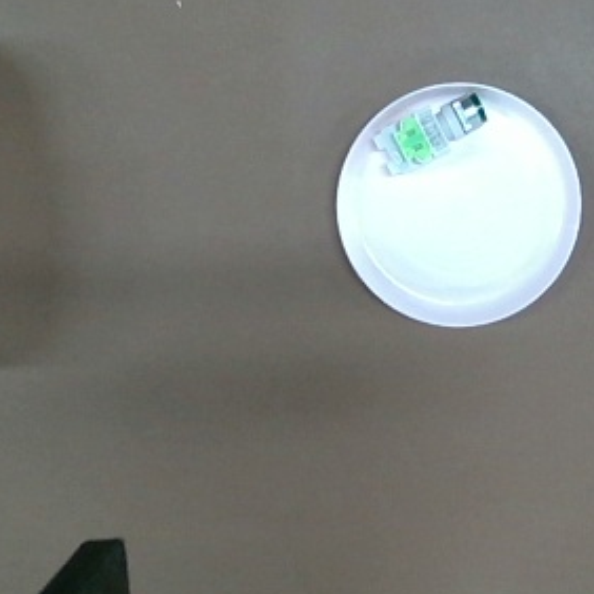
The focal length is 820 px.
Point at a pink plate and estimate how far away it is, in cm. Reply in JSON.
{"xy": [458, 243], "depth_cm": 63.5}
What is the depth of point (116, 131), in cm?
63.0
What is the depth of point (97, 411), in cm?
65.9
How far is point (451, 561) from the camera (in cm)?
67.1
